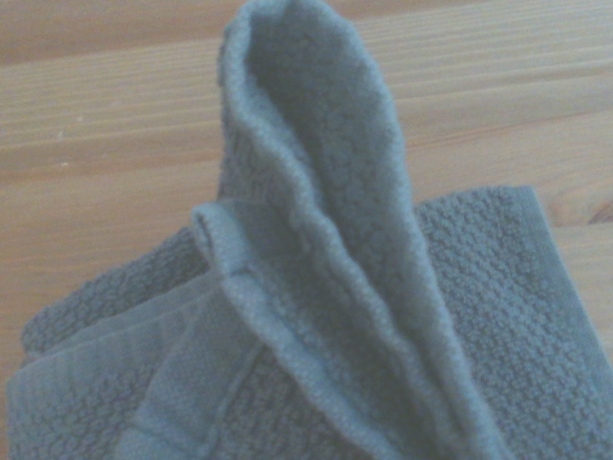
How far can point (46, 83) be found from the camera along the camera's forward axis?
0.325m

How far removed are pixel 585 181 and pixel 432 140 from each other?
6.1cm

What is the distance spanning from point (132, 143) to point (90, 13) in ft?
0.235

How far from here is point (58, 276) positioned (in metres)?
0.290

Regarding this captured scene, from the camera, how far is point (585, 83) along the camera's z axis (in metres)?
0.300

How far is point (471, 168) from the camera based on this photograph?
29.1 centimetres

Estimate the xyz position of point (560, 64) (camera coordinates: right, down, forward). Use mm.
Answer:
(104, -68, 304)

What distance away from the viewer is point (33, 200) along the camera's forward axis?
0.304 metres

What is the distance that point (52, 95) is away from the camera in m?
0.322

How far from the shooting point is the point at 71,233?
297 mm

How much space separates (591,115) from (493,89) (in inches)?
1.57

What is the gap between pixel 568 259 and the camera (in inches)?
10.80

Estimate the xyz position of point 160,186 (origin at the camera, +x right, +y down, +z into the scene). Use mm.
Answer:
(-59, -18, 301)

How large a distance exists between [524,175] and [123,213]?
160 mm

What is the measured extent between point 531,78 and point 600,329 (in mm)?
107

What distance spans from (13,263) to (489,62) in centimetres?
21.0

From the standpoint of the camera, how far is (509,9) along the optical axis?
1.039 feet

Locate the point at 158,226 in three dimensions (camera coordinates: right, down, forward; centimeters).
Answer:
(-5.9, -0.1, 29.4)
